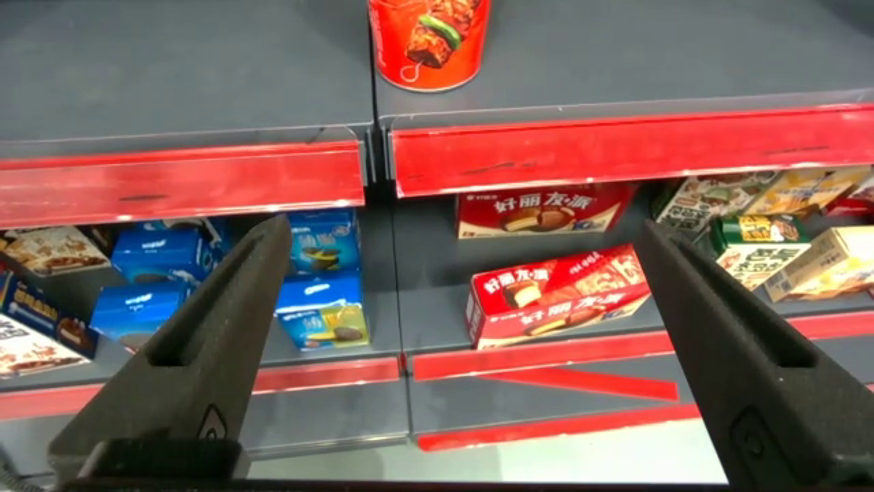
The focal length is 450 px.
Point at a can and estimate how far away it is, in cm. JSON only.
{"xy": [429, 32], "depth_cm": 23.4}
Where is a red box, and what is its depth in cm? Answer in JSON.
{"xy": [536, 299], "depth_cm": 54.1}
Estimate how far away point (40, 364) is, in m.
0.565
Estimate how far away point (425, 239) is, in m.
0.720
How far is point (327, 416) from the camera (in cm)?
90.7
